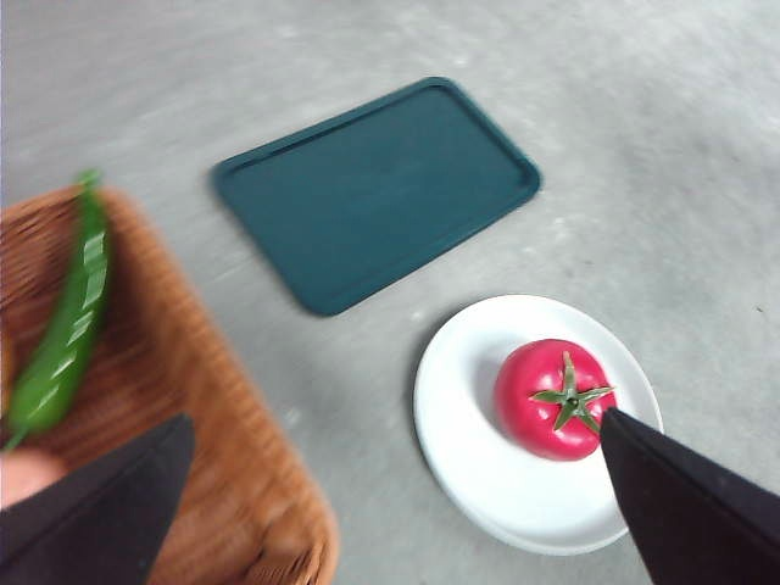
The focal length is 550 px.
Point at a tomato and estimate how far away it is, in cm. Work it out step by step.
Location: (553, 395)
Opposite edges: (530, 450), (577, 345)
Size in pixels = sqrt((577 - 530)^2 + (450 - 345)^2) = 115 px
Actual size ≈ 7.8 cm
Distance = focal length * actual size / size in pixels = 550 * 7.8 / 115 = 37.3 cm
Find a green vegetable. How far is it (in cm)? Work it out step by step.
Location: (46, 384)
Opposite edges: (33, 433), (103, 207)
Size in pixels = sqrt((103 - 33)^2 + (433 - 207)^2) = 237 px
Actual size ≈ 14.0 cm
Distance = focal length * actual size / size in pixels = 550 * 14.0 / 237 = 32.5 cm
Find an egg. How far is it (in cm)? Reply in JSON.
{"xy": [28, 469], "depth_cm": 29.5}
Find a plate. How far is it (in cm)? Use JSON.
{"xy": [545, 506], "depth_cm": 38.6}
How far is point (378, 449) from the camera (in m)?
0.38
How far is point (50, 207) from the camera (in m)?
0.35
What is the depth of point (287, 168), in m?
0.48
